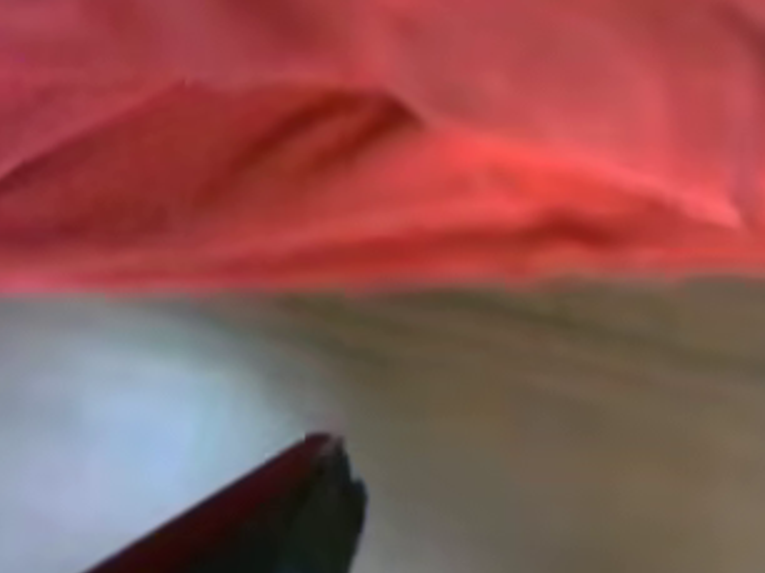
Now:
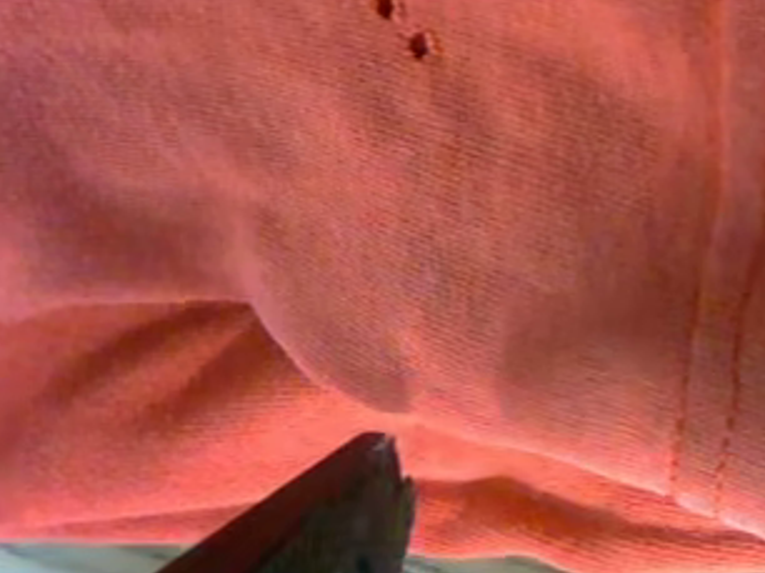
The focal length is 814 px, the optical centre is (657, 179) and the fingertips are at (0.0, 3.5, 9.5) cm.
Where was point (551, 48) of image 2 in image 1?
out of view
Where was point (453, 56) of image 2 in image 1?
out of view
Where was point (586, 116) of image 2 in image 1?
out of view
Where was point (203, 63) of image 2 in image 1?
out of view
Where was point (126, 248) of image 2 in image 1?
[310, 40]
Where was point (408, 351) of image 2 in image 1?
[496, 91]
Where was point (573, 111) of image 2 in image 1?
out of view
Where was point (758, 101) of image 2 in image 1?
out of view
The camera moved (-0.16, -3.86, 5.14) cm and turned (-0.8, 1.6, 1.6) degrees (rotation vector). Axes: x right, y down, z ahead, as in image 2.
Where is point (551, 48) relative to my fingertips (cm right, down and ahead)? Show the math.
Match in image 1: out of view, so can't triangulate
Depth by eye ≈ 9.4 cm
Right of the camera = (x - centre x) × depth / focal length = (551 - 657) × 9.4 / 814 = -1.2 cm
Down from the camera = (y - centre y) × depth / focal length = (48 - 179) × 9.4 / 814 = -1.5 cm
From the fingertips = (right, down, depth) - fingertips = (-1.2, -1.5, 9.4) - (0.0, 3.5, 9.5) = (-1.2, -5.0, -0.1) cm
Would closing now pinch that exact spot? no
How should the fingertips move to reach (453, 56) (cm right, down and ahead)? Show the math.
Match in image 1: out of view, so can't triangulate
Depth by eye ≈ 9.7 cm
Right of the camera = (x - centre x) × depth / focal length = (453 - 657) × 9.7 / 814 = -2.4 cm
Down from the camera = (y - centre y) × depth / focal length = (56 - 179) × 9.7 / 814 = -1.5 cm
From the fingertips = (right, down, depth) - fingertips = (-2.4, -1.5, 9.7) - (0.0, 3.5, 9.5) = (-2.4, -5.0, 0.2) cm
Would closing now pinch that exact spot? no
